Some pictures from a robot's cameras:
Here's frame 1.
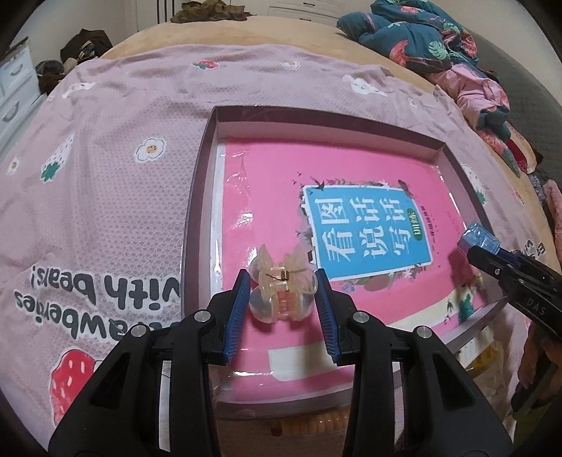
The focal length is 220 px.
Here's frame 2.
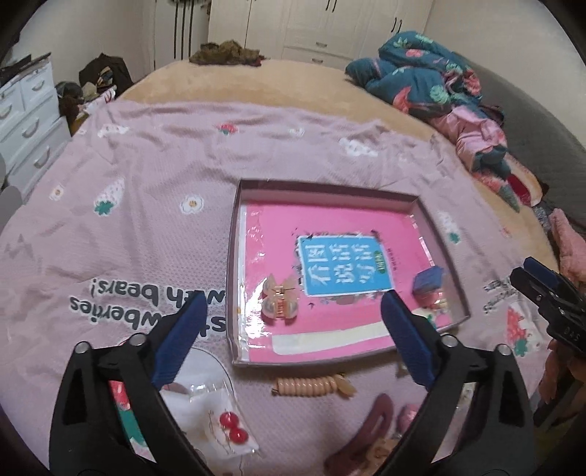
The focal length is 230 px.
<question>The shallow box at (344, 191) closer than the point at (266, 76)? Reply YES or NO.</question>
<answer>YES</answer>
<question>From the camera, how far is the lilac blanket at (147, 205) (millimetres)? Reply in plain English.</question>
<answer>Approximately 268 mm.</answer>
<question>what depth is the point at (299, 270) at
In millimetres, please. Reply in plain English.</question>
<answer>I'd estimate 266 mm.</answer>
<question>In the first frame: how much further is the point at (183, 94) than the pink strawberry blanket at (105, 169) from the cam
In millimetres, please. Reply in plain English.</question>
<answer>Estimated 61 mm.</answer>
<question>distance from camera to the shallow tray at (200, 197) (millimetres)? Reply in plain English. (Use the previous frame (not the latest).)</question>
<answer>It's about 138 mm away.</answer>
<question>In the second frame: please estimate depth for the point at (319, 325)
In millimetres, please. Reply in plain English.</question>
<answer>Depth: 230 mm.</answer>
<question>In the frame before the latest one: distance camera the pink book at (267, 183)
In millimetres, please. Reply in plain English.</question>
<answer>It's about 182 mm away.</answer>
